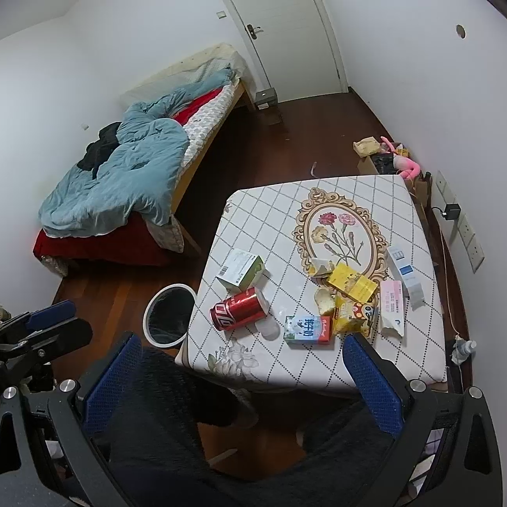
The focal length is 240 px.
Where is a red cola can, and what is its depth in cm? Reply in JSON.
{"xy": [238, 309], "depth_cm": 47.6}
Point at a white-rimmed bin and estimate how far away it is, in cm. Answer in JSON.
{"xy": [171, 314], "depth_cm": 96.1}
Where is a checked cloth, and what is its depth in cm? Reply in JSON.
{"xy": [312, 365], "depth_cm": 41.4}
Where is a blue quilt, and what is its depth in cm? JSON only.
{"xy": [119, 175], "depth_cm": 107.3}
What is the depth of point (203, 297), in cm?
60.1
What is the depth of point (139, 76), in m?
2.09
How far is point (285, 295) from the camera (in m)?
0.52
